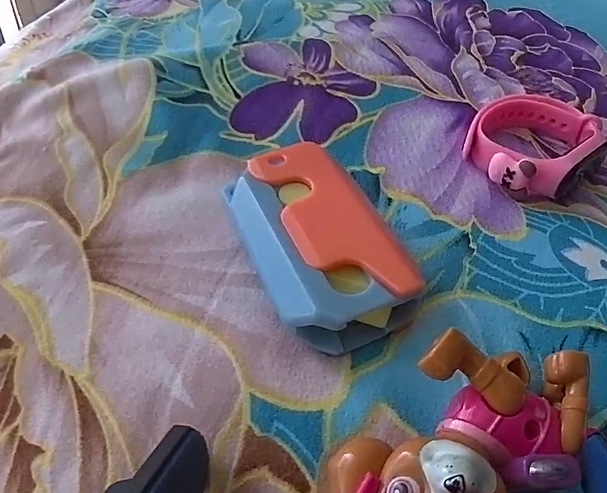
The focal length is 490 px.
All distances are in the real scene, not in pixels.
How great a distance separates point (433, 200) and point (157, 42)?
173 millimetres

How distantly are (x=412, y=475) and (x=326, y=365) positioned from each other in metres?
0.05

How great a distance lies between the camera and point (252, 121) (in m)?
0.20

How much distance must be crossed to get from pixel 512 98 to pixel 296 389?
0.500ft

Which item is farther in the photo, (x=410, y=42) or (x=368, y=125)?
(x=410, y=42)

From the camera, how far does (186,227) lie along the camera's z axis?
166 mm

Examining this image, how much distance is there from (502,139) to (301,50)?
105 mm

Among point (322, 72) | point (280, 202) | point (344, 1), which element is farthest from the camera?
point (344, 1)

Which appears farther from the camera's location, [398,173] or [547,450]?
[398,173]

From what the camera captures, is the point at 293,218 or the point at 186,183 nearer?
the point at 293,218

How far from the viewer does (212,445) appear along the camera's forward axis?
120 millimetres

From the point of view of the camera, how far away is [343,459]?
99 millimetres

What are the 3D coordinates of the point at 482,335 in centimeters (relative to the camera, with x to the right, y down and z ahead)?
(5.4, 2.7, 13.7)

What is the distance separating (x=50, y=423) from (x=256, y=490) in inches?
2.62

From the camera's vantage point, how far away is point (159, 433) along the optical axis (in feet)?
0.40

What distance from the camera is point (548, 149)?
191 millimetres

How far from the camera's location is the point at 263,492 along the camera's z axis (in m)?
0.11

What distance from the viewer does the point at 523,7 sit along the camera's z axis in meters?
0.28

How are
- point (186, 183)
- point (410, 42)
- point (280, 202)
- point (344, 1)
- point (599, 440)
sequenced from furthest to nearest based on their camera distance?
point (344, 1) → point (410, 42) → point (186, 183) → point (280, 202) → point (599, 440)

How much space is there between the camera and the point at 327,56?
223 millimetres

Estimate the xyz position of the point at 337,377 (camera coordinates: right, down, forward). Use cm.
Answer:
(0.9, 3.6, 13.0)

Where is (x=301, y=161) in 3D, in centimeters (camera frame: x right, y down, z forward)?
(-0.1, -2.8, 15.9)

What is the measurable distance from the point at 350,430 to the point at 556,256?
9.5 centimetres
